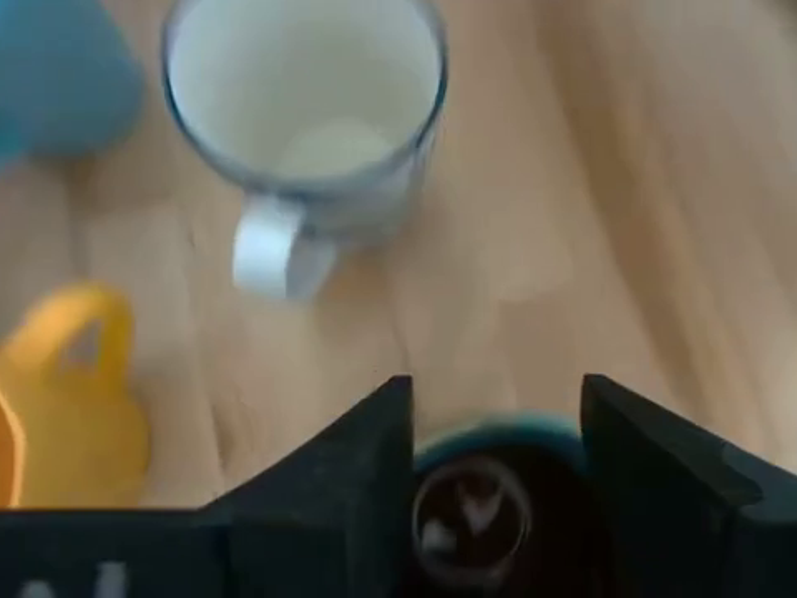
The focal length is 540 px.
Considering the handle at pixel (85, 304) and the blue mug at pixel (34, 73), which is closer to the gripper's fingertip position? The handle.
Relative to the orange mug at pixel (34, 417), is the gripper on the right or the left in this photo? Right.
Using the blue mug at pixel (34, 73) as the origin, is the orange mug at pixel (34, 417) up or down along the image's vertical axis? Down.
